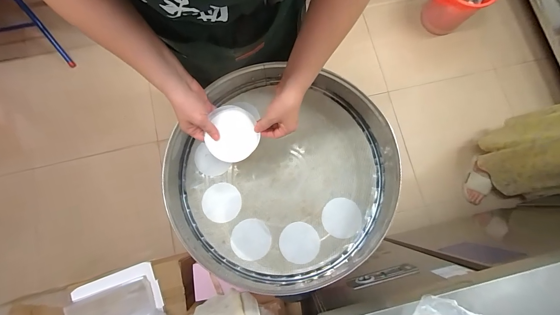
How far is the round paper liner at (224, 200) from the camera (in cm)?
63.2
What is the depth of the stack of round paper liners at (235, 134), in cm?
49.5
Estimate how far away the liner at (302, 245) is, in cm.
61.3
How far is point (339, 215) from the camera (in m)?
0.618
